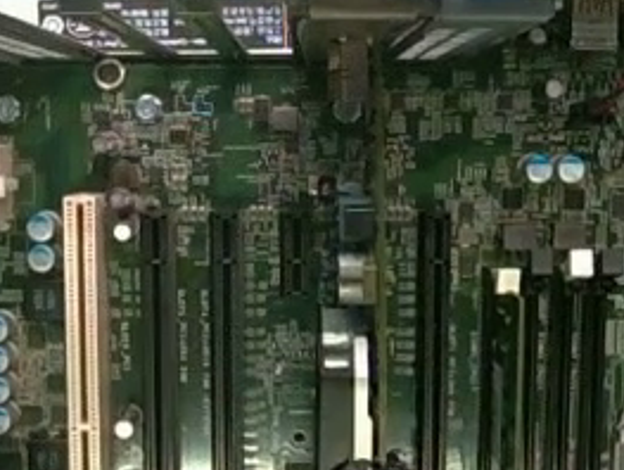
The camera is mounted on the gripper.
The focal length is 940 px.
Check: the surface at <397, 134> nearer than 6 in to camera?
no
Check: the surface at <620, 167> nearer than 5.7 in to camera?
no
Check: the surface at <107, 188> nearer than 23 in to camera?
yes
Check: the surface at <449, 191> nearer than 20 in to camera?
yes
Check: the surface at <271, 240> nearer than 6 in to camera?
no
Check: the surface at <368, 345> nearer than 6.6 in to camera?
no
